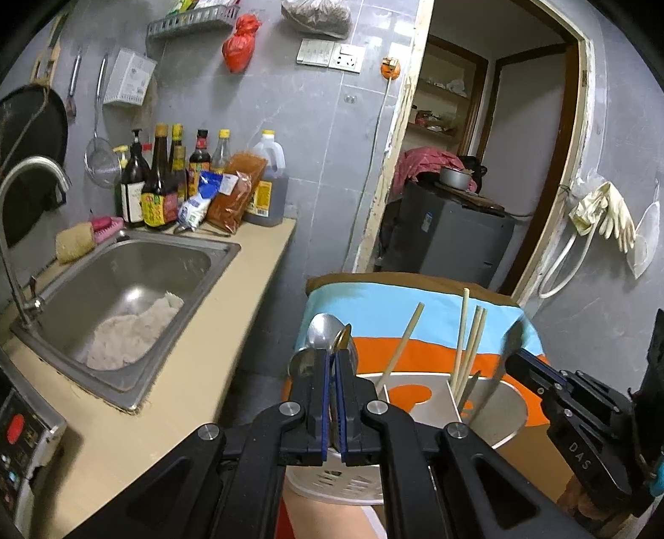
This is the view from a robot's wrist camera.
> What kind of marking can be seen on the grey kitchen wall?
The wall has a marbled look with tile lines running across it.
> Q: distance between point (x=323, y=311) and the steel sink at pixel (x=122, y=284) in millimetres? Format: JSON
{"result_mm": 507}
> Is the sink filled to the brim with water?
No, the sink is not full of water; a pale cloth lies in it.
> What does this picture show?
A kitchen with a metal sink set in a pale countertop, bottles along the wall, a white holder full of utensils, and black robot grippers in the foreground.
> Measure how much further back the grey cabinet at pixel (x=453, y=237) is relative to the white divided utensil holder at pixel (x=495, y=423). Answer in millimetres. Format: JSON
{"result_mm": 974}
> What is the distance between the grey cabinet at pixel (x=453, y=237) and the white divided utensil holder at pixel (x=495, y=423), measured point to point in millimetres? Format: JSON
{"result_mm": 1103}
> For the steel sink at pixel (x=122, y=284) and point (x=524, y=195), which is farther from the camera? Format: JSON
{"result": "point (x=524, y=195)"}
